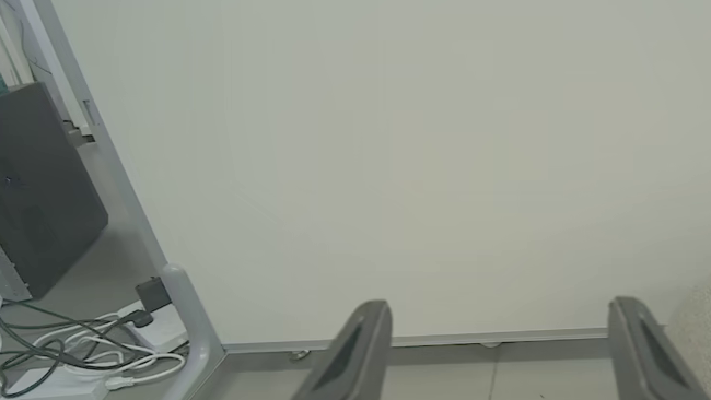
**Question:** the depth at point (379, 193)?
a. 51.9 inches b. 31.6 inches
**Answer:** b

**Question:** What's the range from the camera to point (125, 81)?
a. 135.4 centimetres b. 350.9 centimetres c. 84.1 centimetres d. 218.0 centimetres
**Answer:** c

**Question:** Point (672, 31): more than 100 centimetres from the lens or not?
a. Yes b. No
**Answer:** b

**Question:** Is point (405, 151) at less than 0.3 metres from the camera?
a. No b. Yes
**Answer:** a

